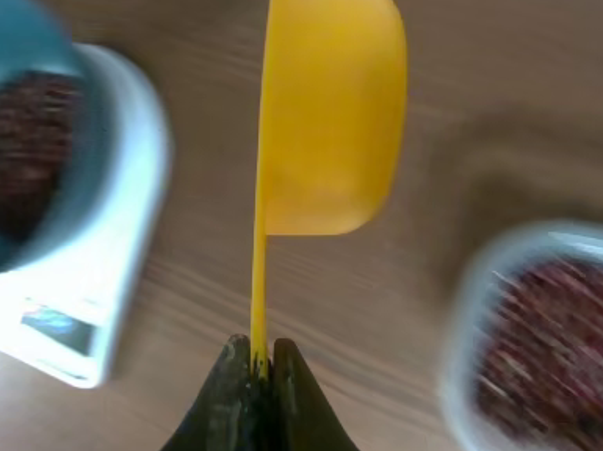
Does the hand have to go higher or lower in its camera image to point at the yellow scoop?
Looks like up.
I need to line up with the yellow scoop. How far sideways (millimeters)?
Estimate: 15 mm right.
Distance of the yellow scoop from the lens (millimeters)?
107 mm.
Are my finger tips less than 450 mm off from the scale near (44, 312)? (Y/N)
Y.
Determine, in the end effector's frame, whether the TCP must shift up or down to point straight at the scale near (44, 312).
You'd move down.
